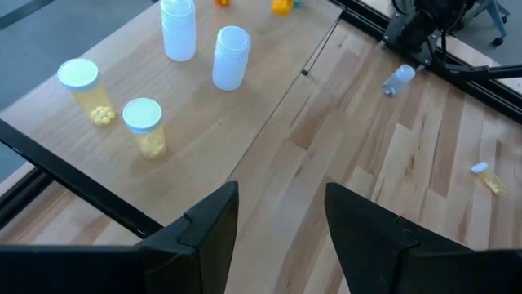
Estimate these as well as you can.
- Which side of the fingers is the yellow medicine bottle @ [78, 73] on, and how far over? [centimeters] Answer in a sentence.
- The side offset from the fingertips to the yellow medicine bottle @ [78, 73] works out to 14.6 cm to the left.
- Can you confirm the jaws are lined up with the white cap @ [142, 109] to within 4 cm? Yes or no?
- no
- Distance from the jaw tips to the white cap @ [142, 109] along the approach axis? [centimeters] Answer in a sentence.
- Ignoring sideways offset, the white cap @ [142, 109] is ahead of the fingertips along the gripper's axis by 9.2 cm.
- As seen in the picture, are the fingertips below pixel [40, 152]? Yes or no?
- Yes.
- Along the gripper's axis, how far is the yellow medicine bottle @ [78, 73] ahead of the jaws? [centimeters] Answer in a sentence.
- The along-axis distance from the fingertips to the yellow medicine bottle @ [78, 73] works out to 10.3 cm.
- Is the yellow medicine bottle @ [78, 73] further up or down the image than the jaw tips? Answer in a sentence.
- The yellow medicine bottle @ [78, 73] is further up in the image.
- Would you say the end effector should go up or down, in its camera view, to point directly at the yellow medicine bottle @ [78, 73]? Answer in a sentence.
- In the wrist camera image, pointing straight at the yellow medicine bottle @ [78, 73] requires the gripper to move up.
